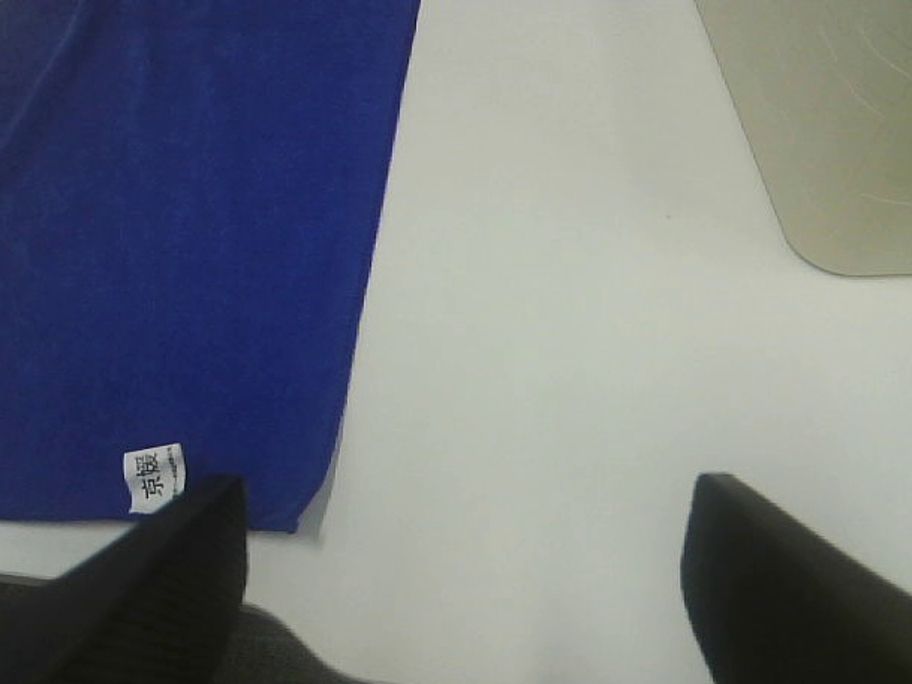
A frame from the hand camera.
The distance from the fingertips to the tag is 0.27 m.
